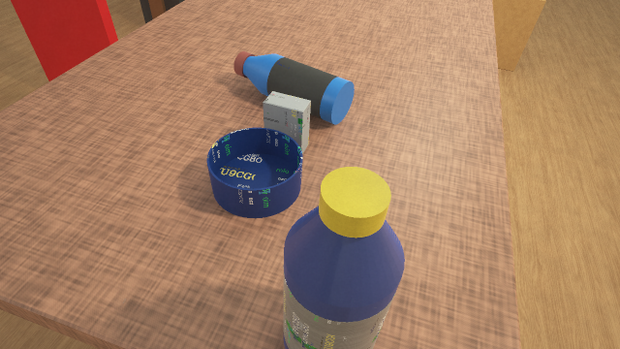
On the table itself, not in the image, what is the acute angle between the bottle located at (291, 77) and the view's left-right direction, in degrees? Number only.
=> 34
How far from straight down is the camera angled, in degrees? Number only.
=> 46
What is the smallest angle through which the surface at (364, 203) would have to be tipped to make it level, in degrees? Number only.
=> 0
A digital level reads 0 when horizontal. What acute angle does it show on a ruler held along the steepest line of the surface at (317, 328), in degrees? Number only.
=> 90
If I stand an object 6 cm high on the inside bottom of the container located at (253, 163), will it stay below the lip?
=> No.
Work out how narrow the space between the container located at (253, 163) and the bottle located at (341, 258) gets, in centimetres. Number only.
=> 8
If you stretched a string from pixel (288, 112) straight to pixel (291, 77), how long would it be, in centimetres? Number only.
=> 8
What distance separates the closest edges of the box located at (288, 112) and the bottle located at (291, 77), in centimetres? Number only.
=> 3
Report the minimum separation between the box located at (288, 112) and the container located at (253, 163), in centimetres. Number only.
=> 1
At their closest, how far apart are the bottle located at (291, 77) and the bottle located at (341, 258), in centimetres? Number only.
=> 20
